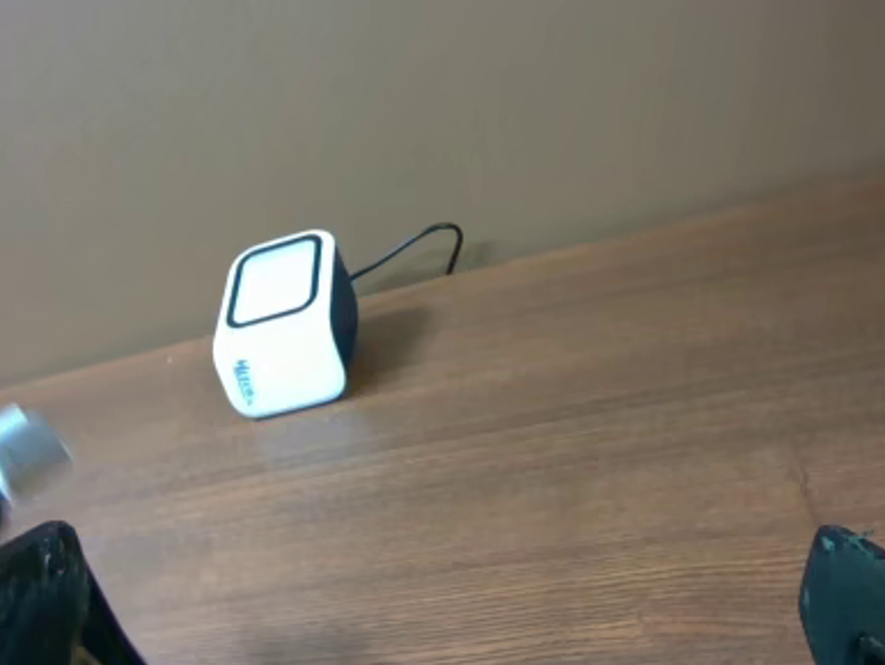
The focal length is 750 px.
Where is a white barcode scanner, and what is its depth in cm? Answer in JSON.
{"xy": [292, 313], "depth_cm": 51.2}
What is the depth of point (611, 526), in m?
0.339
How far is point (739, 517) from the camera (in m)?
0.320
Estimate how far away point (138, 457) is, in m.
0.537
